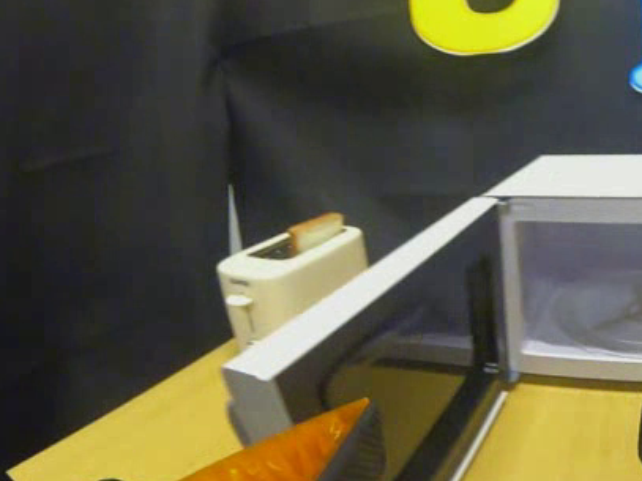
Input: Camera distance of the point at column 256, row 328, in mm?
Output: 642
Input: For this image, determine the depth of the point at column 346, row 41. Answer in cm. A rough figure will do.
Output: 91
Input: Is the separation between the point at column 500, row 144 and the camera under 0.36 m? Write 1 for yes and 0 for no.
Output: 0
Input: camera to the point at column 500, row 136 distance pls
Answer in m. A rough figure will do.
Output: 0.80
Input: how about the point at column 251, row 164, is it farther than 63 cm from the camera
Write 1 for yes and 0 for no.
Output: 1
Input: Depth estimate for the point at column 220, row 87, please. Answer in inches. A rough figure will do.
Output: 42
